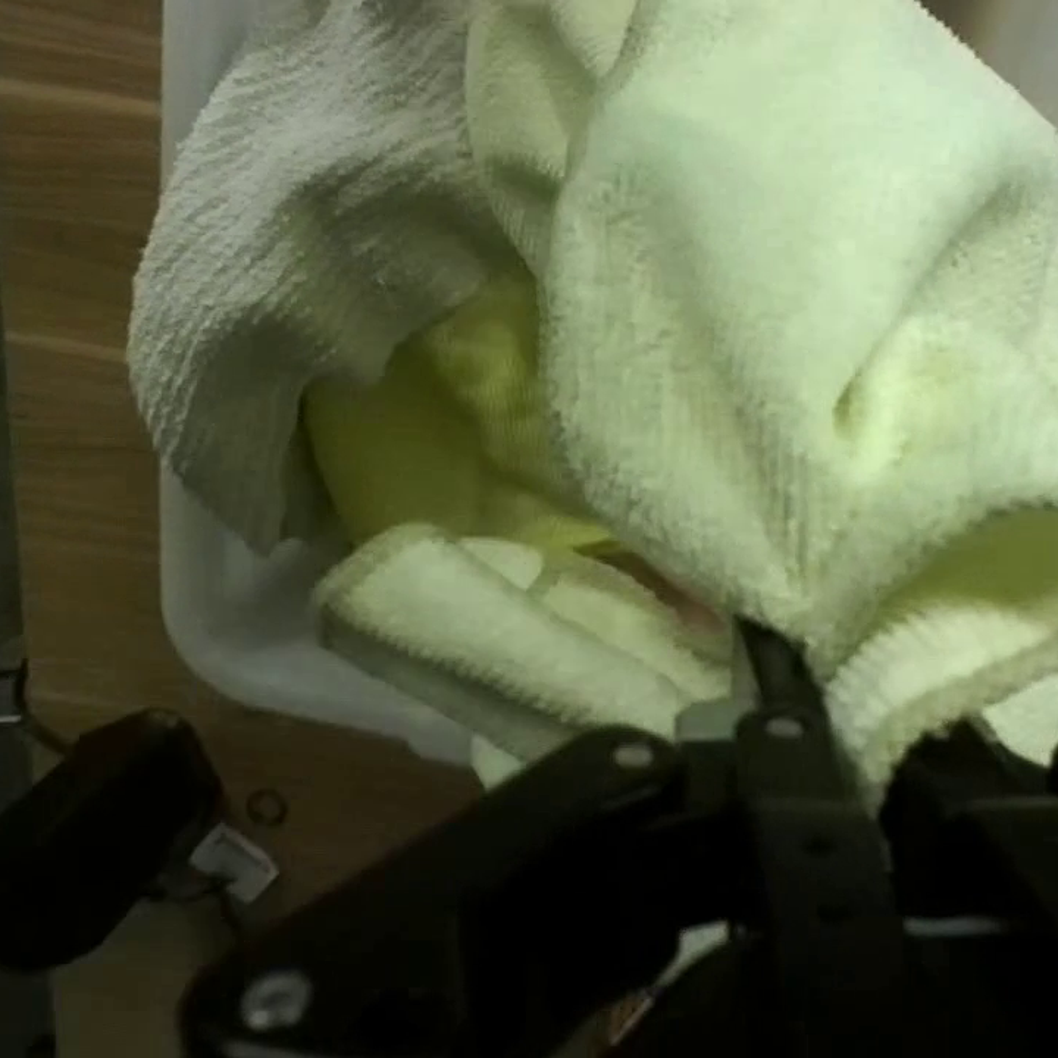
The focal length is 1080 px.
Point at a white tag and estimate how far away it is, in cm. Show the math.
Location: (227, 857)
Endpoints: (203, 840), (266, 887)
Size in the image = √((266 − 203)² + (887 − 840)²) = 79 px
Real size ≈ 6.4 cm
Distance = focal length × real size / size in the image = 1080 × 6.4 / 79 = 87.5 cm
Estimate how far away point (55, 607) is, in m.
0.813
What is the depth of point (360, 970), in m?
0.088
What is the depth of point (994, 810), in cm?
10.3
